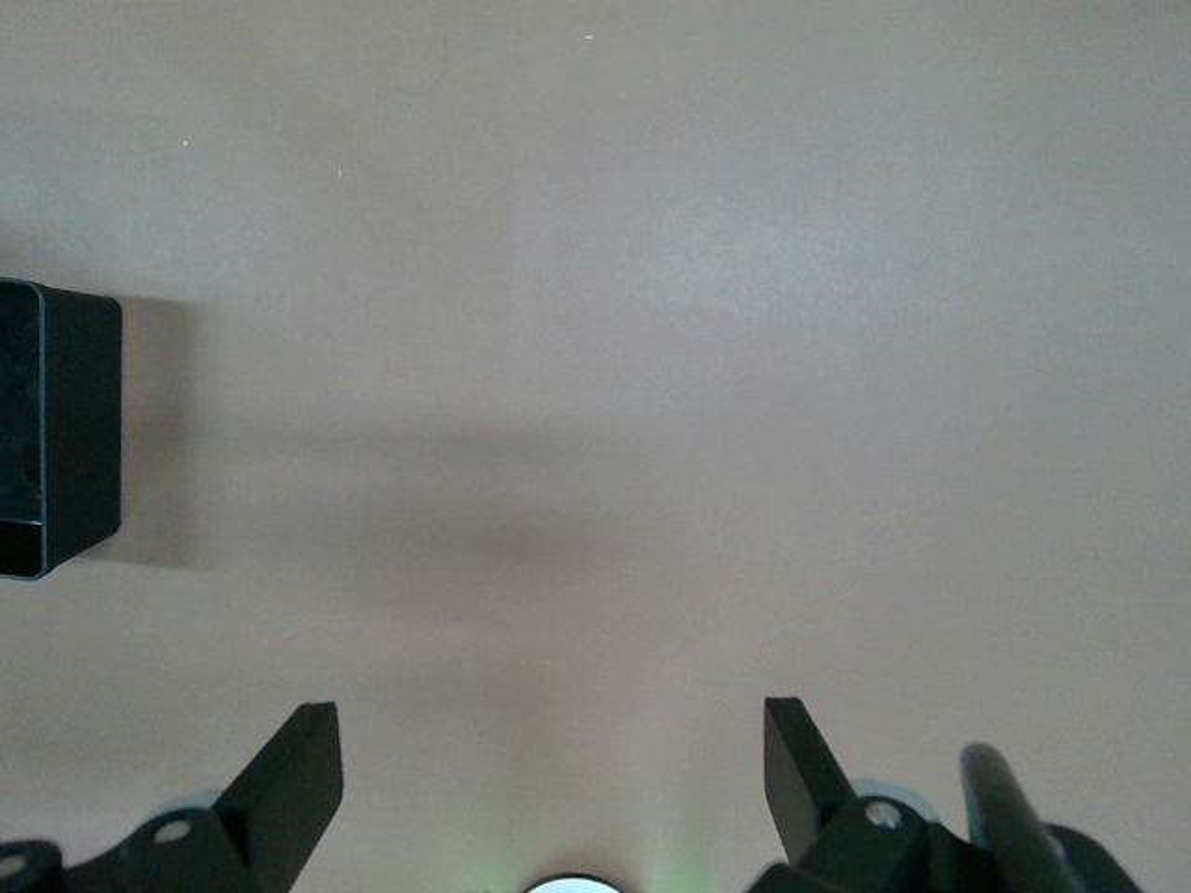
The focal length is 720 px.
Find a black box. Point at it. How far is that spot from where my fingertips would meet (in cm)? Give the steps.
Where the fingertips would meet: at (552, 711), depth ≈ 16.4 cm
Black box: at (60, 335), depth ≈ 55.8 cm
Forward = object depth - fingertip depth = 55.8 - 16.4 = 39.4 cm
Right of the fingertips ≈ -41.1 cm
Down from the fingertips ≈ -14.9 cm
Straight-line distance = √(forward² + right² + down²) = √(39.4² + (-41.1)² + (-14.9)²) = 58.9 cm
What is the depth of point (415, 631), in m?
0.681
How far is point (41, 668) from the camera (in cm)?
70.2
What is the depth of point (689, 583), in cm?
66.4
